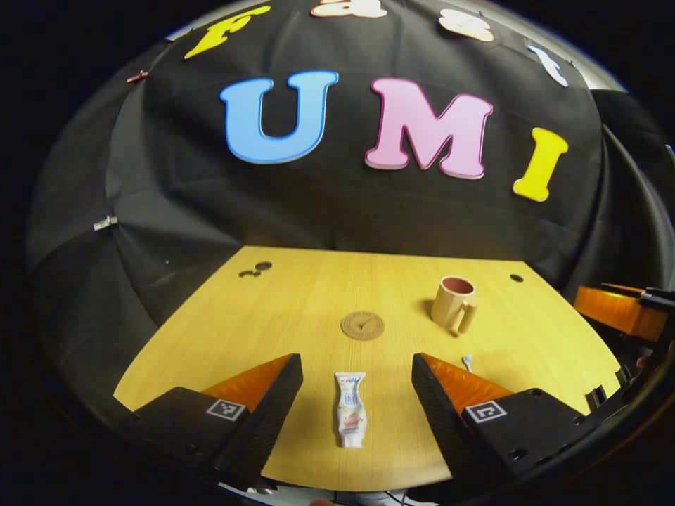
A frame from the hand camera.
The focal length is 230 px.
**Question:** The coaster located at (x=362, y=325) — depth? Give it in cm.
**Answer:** 43.6cm.

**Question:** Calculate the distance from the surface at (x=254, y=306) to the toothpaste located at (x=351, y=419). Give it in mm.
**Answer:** 350mm.

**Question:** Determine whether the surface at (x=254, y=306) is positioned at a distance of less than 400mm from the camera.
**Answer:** Nope.

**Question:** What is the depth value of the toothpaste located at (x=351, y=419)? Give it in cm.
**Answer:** 21.5cm.

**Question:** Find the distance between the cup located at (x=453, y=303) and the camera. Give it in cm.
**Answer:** 39.0cm.

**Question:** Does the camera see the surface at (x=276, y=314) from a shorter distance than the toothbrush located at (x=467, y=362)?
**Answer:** Nope.

